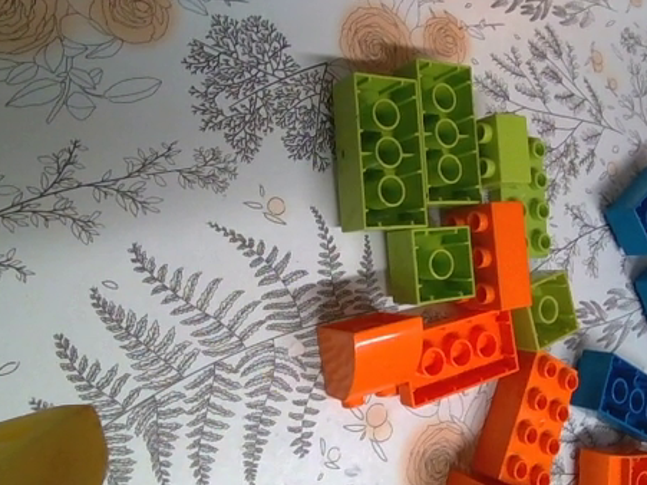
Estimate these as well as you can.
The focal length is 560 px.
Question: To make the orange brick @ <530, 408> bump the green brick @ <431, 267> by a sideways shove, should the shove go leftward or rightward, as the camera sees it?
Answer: leftward

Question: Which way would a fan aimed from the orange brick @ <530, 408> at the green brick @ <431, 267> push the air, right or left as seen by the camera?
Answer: left

